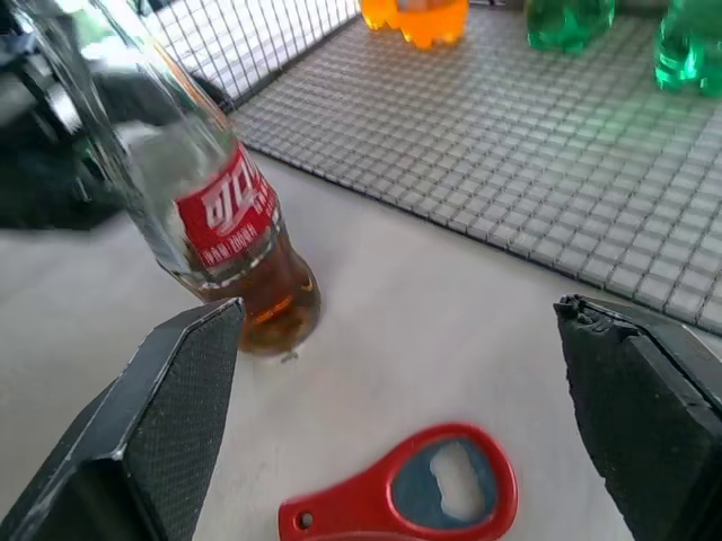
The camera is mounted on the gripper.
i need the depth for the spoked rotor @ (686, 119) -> not in this picture
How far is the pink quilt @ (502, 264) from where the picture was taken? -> pink quilt not visible
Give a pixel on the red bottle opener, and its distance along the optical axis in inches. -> (406, 496), 6.8 inches
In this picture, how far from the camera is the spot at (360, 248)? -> 10.3 inches
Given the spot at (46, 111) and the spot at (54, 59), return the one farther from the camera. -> the spot at (46, 111)
